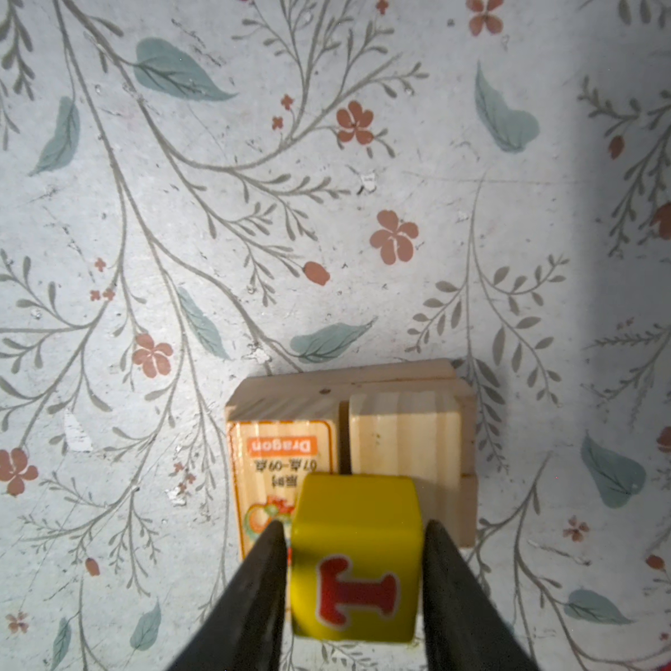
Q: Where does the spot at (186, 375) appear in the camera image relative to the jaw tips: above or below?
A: In the camera image, the spot at (186, 375) is above the jaw tips.
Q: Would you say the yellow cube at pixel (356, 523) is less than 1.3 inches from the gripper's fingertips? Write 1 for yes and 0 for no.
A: 1
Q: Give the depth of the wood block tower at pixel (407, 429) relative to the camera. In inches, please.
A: I'd estimate 3.8 inches.
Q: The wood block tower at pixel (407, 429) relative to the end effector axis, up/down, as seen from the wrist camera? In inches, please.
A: Target offset 0.9 inches up.
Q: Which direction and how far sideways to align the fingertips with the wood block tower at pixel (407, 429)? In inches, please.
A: 0.6 inches to the right, approximately.
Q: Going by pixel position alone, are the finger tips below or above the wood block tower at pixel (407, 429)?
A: In the 2D image, the finger tips are below the wood block tower at pixel (407, 429).
